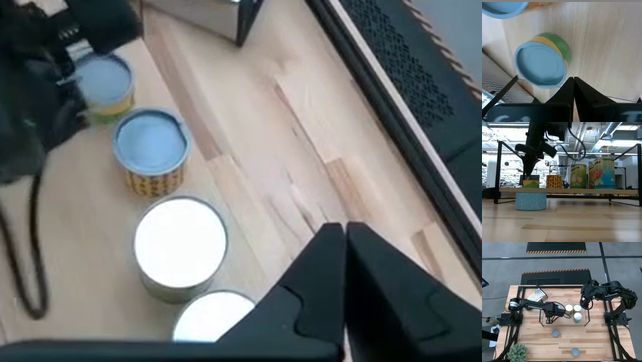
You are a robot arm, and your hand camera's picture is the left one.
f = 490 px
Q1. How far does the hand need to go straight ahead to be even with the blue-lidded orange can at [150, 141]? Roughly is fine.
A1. I'd say 0.30 metres.

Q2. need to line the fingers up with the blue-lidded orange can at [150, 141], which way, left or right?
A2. From what I can see, left.

